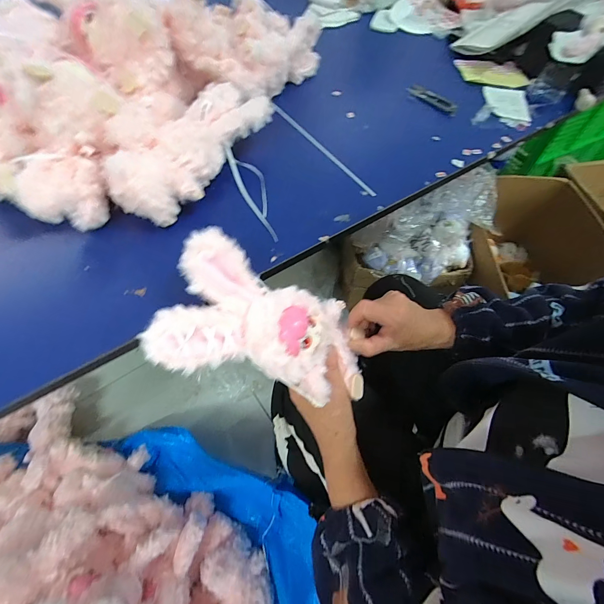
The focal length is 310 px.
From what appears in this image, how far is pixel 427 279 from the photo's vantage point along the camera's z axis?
2.260ft

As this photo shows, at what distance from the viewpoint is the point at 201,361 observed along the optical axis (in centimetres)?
28.8

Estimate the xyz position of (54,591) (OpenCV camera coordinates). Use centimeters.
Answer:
(-40.4, 47.1, 51.2)

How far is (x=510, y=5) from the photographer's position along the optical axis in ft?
2.141

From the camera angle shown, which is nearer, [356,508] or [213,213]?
[356,508]

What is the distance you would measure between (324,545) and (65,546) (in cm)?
51.4

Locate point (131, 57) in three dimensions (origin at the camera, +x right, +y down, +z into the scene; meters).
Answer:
(-0.211, -0.303, 0.389)

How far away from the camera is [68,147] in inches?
13.82

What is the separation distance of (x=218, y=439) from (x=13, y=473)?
1.334ft

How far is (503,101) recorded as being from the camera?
1.789 ft

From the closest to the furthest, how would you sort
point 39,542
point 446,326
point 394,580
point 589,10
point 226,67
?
point 394,580
point 446,326
point 226,67
point 39,542
point 589,10

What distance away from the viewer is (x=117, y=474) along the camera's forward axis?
654 millimetres

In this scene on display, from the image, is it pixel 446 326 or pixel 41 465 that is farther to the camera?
pixel 41 465

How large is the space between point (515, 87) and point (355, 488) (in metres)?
0.715

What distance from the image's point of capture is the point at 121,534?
0.608 m

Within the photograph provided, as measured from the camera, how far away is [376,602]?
0.254 metres

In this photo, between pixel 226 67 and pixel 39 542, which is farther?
pixel 39 542

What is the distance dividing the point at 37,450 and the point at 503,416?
0.841 m

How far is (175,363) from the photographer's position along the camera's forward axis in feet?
0.912

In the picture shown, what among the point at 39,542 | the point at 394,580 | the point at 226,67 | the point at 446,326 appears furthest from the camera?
the point at 39,542

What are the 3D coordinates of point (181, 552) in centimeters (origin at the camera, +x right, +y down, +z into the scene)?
(-21.0, 43.6, 54.7)

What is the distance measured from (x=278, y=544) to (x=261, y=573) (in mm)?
57

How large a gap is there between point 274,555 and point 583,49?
1.038 m
